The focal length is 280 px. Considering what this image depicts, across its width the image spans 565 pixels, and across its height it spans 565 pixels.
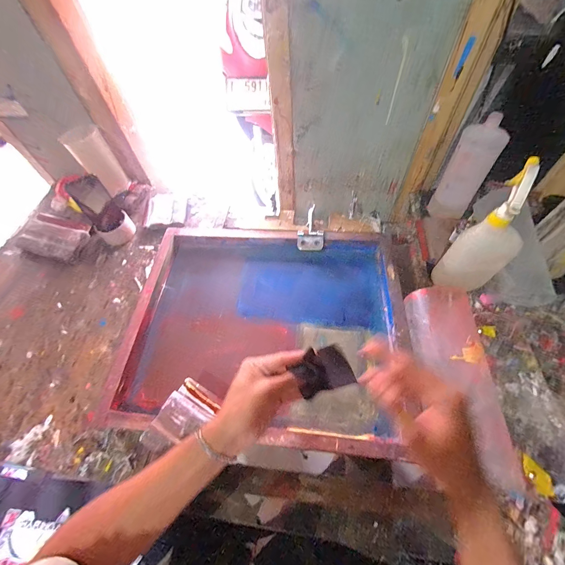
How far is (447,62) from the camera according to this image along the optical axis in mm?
528

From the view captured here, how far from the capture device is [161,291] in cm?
64.7

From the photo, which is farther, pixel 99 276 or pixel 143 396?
pixel 99 276

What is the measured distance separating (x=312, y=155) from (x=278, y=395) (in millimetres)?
615

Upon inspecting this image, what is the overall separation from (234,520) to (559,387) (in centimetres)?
61.2

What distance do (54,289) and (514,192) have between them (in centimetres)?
97.0

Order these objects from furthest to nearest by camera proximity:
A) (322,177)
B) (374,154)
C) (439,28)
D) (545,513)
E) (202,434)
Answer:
(322,177) → (374,154) → (439,28) → (545,513) → (202,434)

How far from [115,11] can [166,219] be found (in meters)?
0.477

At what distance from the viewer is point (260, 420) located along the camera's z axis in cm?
31.7

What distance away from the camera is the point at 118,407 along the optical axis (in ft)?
1.686

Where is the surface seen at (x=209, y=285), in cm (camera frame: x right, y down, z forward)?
(-17.0, 0.7, 65.2)

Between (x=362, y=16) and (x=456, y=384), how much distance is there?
2.209 feet

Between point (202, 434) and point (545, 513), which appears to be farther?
point (545, 513)

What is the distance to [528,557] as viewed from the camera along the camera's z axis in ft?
1.251

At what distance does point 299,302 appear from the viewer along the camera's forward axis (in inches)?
24.59

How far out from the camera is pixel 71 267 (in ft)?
2.395

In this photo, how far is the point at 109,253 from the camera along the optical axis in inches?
29.05

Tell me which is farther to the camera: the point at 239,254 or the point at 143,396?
the point at 239,254

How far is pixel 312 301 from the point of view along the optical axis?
2.043 ft

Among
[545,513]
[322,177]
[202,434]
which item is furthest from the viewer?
[322,177]

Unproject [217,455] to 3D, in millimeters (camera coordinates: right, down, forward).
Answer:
(-72, 190, 306)

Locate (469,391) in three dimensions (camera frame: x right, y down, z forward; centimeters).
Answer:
(33.1, 19.4, 49.4)

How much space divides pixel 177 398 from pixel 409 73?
2.447 ft
